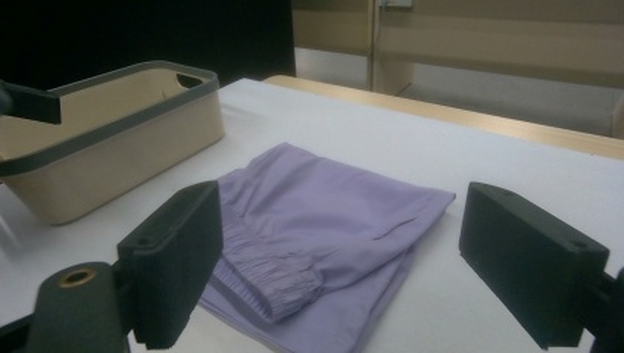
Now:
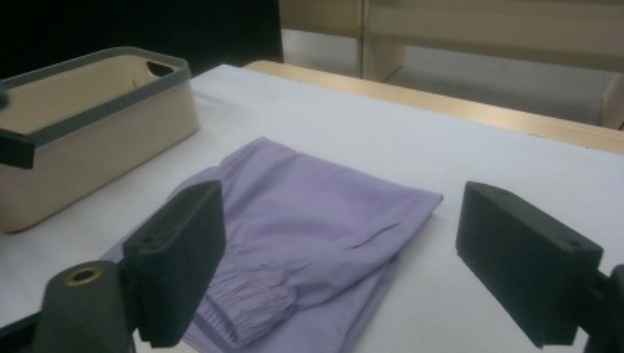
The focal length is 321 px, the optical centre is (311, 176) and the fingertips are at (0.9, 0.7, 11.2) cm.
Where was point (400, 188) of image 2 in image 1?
[415, 188]
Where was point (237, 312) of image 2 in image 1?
[271, 290]
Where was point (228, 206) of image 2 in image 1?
[256, 203]
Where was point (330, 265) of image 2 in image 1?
[353, 252]
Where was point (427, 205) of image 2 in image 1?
[441, 202]
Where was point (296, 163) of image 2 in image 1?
[317, 166]
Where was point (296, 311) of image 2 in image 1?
[323, 293]
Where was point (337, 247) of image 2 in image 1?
[358, 239]
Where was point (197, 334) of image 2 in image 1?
[233, 313]
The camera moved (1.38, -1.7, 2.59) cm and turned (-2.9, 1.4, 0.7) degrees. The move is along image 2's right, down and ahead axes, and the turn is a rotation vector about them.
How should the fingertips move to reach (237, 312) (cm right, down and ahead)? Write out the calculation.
Same point in image 1: (271, 290)
Lens distortion: small
With the camera's turn undone = (271, 290) rotated by (2.9, -1.4, -0.7) degrees = (265, 273)
Parallax in y = 273 - 312 = -39 px
Pixels from centre = 273 - 176 = 97 px
Depth = (focal length · move down - pixels from centre · move ahead) / parallax = (321 · (-1.7) - 97 · 2.59) / (-39) = (-545.7 - 251.23) / (-39) = -796.93 / (-39) = 20.4 cm
Right of the camera = (x - centre x) · depth / focal length = (237 - 311) · 20.4 / 321 = -4.7 cm
Down from the camera = (y - centre y) · depth / focal length = (312 - 176) · 20.4 / 321 = 8.6 cm
From the fingertips = (right, down, depth) - fingertips = (-4.7, 8.6, 20.4) - (0.9, 0.7, 11.2) = (-5.6, 7.9, 9.2) cm
Between the fingers? no
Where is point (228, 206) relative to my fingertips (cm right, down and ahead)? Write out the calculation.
Same point in image 1: (256, 203)
Lens distortion: small
With the camera's turn undone = (256, 203) rotated by (2.9, -1.4, -0.7) degrees = (248, 187)
Parallax in x = 248 - 228 = 20 px
Pixels from centre = 248 - 311 = -63 px
Depth = (focal length · move right - pixels from centre · move ahead) / parallax = (321 · 1.38 - (-63) · 2.59) / 20 = (442.98 - (-163.17)) / 20 = 606.15 / 20 = 30.3 cm
Right of the camera = (x - centre x) · depth / focal length = (228 - 311) · 30.3 / 321 = -7.8 cm
Down from the camera = (y - centre y) · depth / focal length = (206 - 176) · 30.3 / 321 = 2.8 cm
From the fingertips = (right, down, depth) - fingertips = (-7.8, 2.8, 30.3) - (0.9, 0.7, 11.2) = (-8.7, 2.1, 19.1) cm
Between the fingers? no
